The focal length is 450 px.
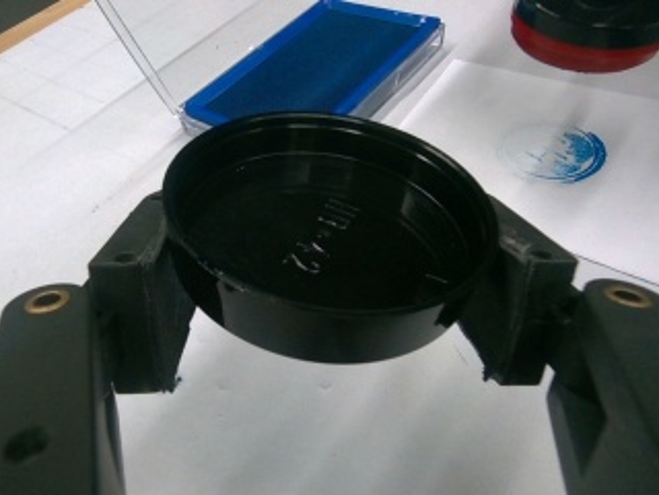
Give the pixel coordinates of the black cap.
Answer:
(328, 234)

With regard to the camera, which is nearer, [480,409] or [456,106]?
[480,409]

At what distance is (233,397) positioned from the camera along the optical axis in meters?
0.154

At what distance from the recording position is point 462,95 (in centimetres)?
24.3

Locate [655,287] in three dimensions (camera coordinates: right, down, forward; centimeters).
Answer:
(11.4, 1.4, 16.5)

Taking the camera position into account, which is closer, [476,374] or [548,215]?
[476,374]

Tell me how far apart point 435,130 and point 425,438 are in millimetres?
147

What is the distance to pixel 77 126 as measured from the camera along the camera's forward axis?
26.9 centimetres

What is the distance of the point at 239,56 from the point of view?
29.7 centimetres

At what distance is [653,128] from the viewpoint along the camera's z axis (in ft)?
0.696

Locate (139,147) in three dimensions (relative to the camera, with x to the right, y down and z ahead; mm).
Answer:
(-110, -58, 249)

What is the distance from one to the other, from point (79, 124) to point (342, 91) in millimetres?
169

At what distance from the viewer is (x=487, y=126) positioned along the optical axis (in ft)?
0.739

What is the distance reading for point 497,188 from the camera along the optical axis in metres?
0.200

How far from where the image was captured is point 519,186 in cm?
19.9

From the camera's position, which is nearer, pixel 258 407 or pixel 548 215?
pixel 258 407

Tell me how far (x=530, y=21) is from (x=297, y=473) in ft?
0.547

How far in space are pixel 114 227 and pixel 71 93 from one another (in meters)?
0.149
